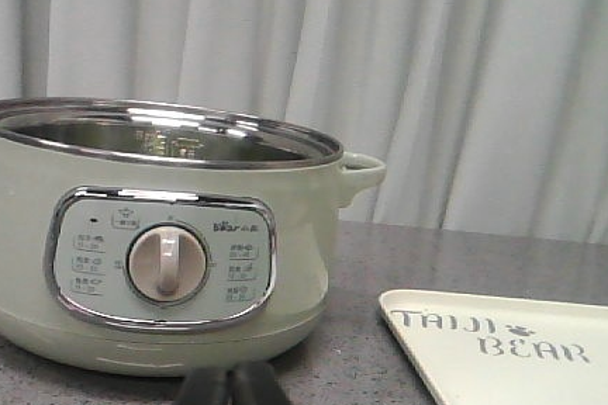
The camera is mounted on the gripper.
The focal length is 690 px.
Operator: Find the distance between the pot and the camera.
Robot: about 343mm
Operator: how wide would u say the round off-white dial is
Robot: about 39mm
